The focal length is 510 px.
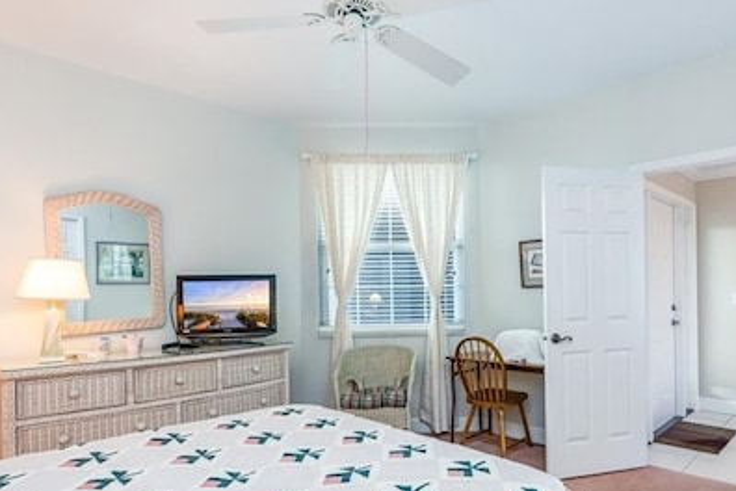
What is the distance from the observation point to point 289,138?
434cm

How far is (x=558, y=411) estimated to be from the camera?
10.1ft

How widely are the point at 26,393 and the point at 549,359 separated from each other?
2862 mm

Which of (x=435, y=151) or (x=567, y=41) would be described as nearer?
(x=567, y=41)

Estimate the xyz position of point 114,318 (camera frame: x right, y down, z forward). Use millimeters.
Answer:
(-1570, 482, 3426)

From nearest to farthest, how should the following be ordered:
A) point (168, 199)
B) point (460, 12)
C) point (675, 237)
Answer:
point (460, 12) → point (168, 199) → point (675, 237)

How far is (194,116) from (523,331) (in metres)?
2.85

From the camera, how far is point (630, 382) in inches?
127

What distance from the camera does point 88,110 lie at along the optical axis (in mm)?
3433

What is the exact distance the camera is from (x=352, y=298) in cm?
432

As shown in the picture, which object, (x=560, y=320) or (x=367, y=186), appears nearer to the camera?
(x=560, y=320)

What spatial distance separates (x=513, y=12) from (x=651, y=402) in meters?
3.07

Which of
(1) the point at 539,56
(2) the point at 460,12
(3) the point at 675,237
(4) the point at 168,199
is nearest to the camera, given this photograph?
(2) the point at 460,12

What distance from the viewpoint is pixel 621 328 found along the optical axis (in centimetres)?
324

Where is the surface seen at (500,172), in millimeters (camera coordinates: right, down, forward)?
(1116, -593, 4192)

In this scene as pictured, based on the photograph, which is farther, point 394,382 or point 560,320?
point 394,382

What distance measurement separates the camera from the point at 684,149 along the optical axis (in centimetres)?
307

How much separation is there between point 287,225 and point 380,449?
275 cm

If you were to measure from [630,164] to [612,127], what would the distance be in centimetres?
31

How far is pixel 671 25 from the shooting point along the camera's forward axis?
262cm

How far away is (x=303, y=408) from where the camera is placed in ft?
7.54

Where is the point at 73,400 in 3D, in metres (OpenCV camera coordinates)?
(-1.51, 0.82, 2.81)

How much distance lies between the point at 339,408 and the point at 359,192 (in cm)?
171
